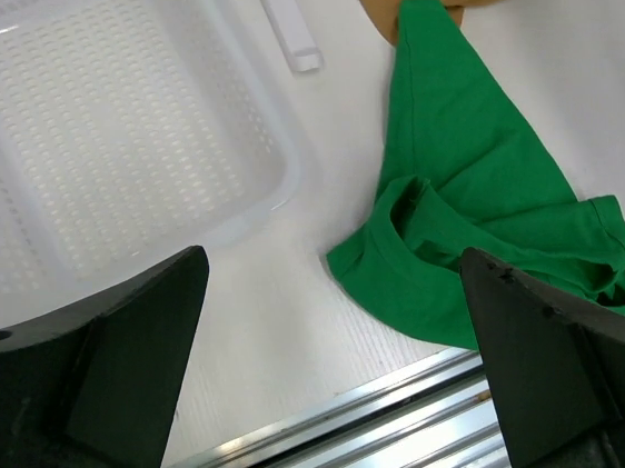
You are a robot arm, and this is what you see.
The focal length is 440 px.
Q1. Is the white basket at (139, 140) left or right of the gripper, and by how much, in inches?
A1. It comes to 7.8 inches to the left.

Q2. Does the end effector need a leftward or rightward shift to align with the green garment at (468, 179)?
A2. Right, that's it.

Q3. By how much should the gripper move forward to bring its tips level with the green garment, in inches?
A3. Around 8.3 inches forward.

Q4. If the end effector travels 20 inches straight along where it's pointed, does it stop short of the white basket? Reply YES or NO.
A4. NO

